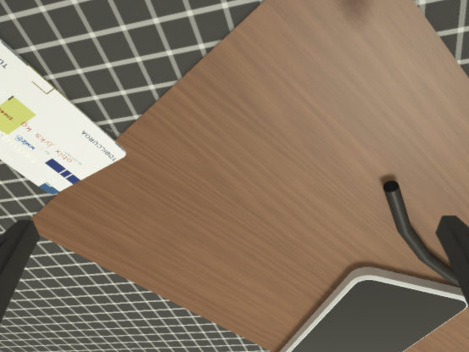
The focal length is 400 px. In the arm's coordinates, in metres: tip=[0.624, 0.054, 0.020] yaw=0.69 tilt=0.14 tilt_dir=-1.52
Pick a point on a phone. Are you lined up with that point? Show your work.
Phone: at (373, 317)
Spot straight below the gripper: (253, 91)
Offset right in the image: about 0.073 m
Offset up in the image: about -0.154 m
Image right, in the arm's axes = (cos(yaw), sin(yaw)) = (cos(0.69), sin(0.69)) = (0.771, 0.637)
Image up, in the arm's axes = (-sin(yaw), cos(yaw)) = (-0.637, 0.771)
Move = offset right * image right + offset up * image up = 0.073 * (0.771, 0.637) + (-0.154) * (-0.637, 0.771) = (0.154, -0.072) m
Target = tip + move = (0.624, 0.054) + (0.154, -0.072) = (0.778, -0.018) m
Distance to move = sqrt(0.154^2 + (-0.072)^2) = 0.170 m
Lined up (within 0.02 m)? 0.170 >= 0.02, so no
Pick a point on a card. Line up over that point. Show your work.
Card: at (36, 121)
Spot straight below the gripper: (253, 91)
Offset right in the image: about -0.089 m
Offset up in the image: about -0.018 m
Image right, in the arm's axes = (cos(yaw), sin(yaw)) = (cos(0.69), sin(0.69)) = (0.771, 0.637)
Image up, in the arm's axes = (-sin(yaw), cos(yaw)) = (-0.637, 0.771)
Move = offset right * image right + offset up * image up = -0.089 * (0.771, 0.637) + (-0.018) * (-0.637, 0.771) = (-0.057, -0.071) m
Target = tip + move = (0.624, 0.054) + (-0.057, -0.071) = (0.567, -0.017) m
Distance to move = sqrt((-0.057)^2 + (-0.071)^2) = 0.091 m
Already lined up (within 0.02 m)? 0.091 >= 0.02, so no
